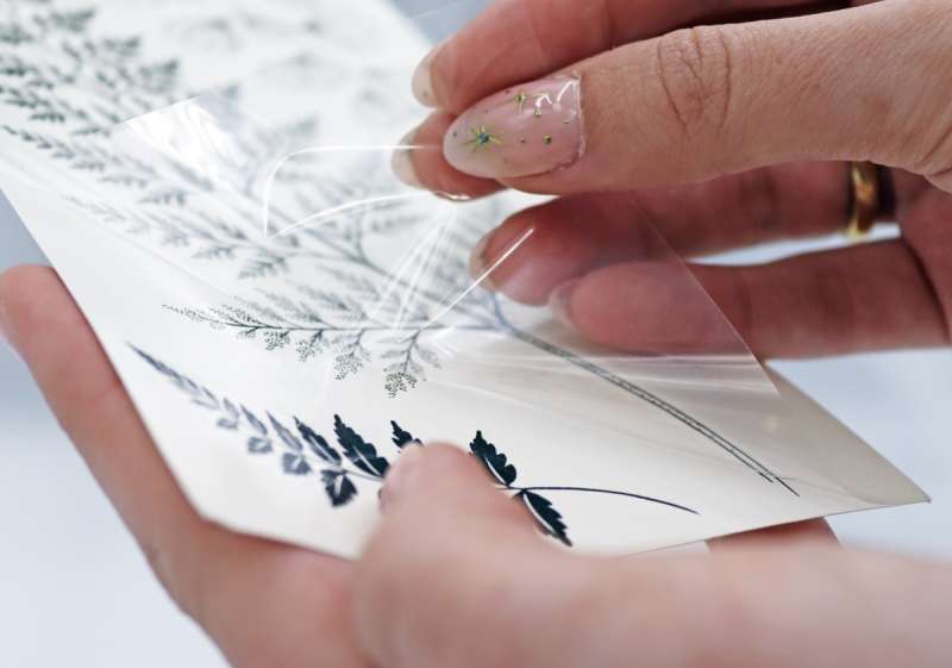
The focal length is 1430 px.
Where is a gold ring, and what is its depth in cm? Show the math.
Pixel: (863, 199)
Edges: (859, 238), (866, 162)
Size in the image = √((866 - 859)² + (238 - 162)²) = 76 px
True size ≈ 1.2 cm
Depth = focal length × true size / size in the image = 1430 × 1.2 / 76 = 22.6 cm
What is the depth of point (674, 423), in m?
0.169
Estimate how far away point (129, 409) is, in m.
0.146
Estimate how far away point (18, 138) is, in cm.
17.9
